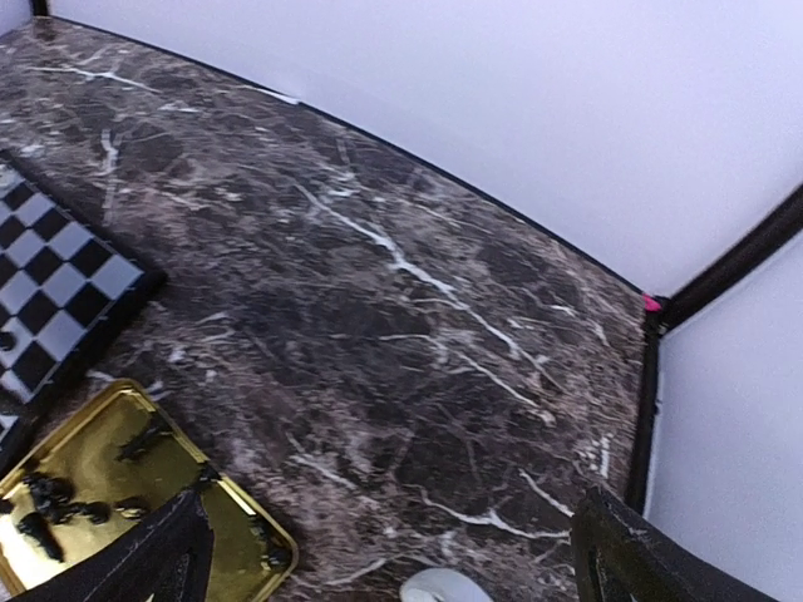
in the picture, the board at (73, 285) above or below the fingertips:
above
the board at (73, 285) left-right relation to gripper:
left
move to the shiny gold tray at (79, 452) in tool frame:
213 mm left / 103 mm down / 99 mm forward
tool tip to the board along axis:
187 mm
